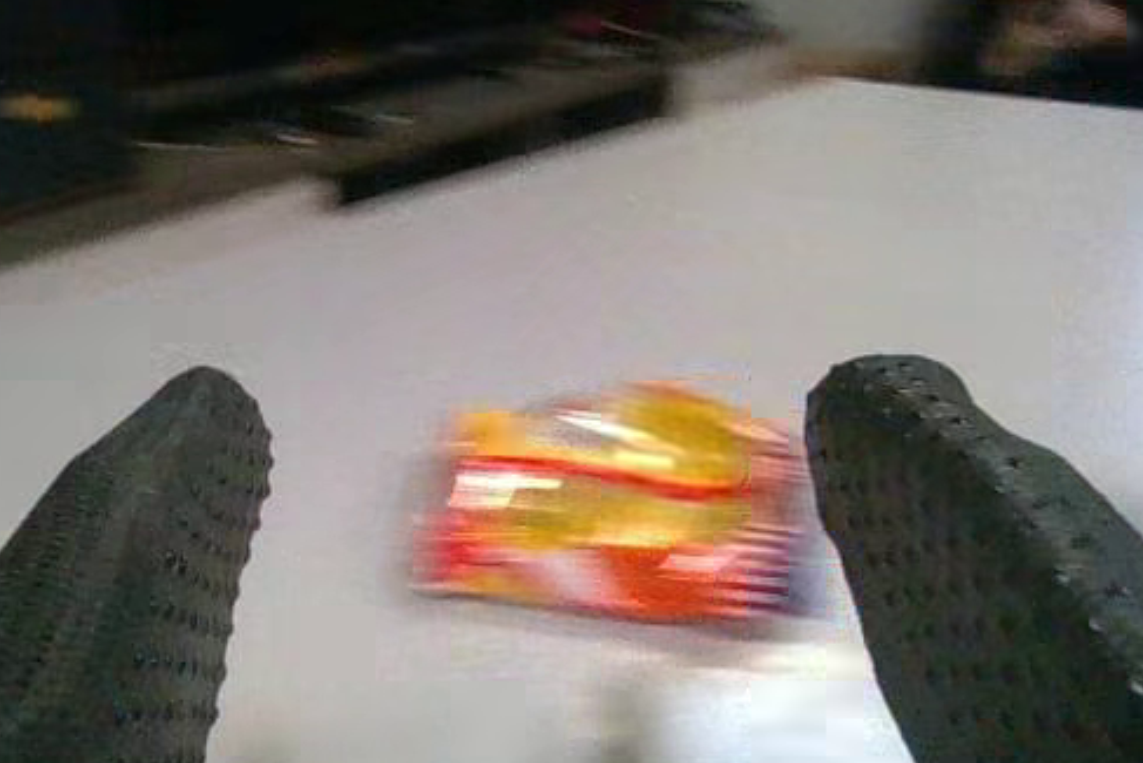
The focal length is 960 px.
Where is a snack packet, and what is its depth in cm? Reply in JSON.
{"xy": [618, 505], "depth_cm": 24.7}
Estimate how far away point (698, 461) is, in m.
0.26
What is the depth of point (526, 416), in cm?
27.6
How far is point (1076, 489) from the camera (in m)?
0.07
